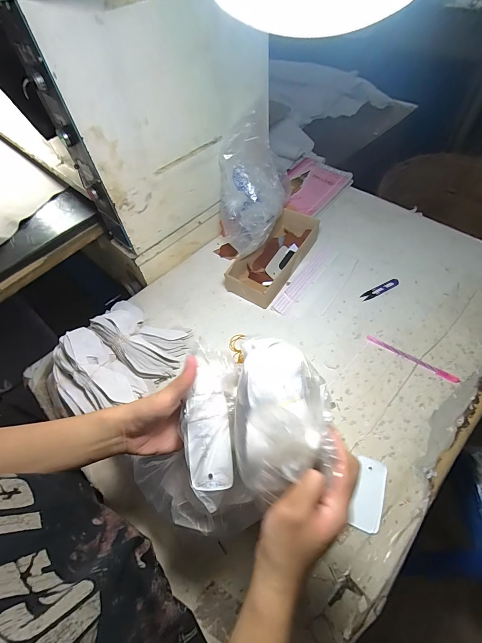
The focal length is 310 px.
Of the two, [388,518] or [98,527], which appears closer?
[98,527]

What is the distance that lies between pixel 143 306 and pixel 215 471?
1.619 feet

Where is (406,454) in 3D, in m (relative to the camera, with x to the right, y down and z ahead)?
(0.283, 0.228, 0.529)

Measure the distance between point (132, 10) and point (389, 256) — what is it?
703 millimetres

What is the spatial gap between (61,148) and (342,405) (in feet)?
2.82

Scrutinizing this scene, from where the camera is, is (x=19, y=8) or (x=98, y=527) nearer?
(x=98, y=527)

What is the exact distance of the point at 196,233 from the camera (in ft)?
2.69

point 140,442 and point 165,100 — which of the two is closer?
point 140,442

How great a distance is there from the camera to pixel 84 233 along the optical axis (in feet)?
2.47

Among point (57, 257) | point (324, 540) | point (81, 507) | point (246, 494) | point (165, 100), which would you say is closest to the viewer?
point (324, 540)

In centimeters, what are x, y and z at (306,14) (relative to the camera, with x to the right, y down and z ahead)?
(6.7, -31.6, 31.8)

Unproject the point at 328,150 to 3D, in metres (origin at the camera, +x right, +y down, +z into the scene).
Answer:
(0.348, -0.682, 1.232)

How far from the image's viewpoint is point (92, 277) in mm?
1339

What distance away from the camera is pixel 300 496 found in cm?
26.3

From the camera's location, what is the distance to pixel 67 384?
1.785ft

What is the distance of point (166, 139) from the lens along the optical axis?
2.038 feet

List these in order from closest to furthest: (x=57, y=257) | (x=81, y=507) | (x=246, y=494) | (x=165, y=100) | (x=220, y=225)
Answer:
(x=81, y=507), (x=246, y=494), (x=165, y=100), (x=57, y=257), (x=220, y=225)

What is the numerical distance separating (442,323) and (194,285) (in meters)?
0.57

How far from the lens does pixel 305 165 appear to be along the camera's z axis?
1025mm

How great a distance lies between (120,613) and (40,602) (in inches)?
4.83

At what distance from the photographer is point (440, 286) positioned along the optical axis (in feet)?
2.41

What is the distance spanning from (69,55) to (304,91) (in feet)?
3.84

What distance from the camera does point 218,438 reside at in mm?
358
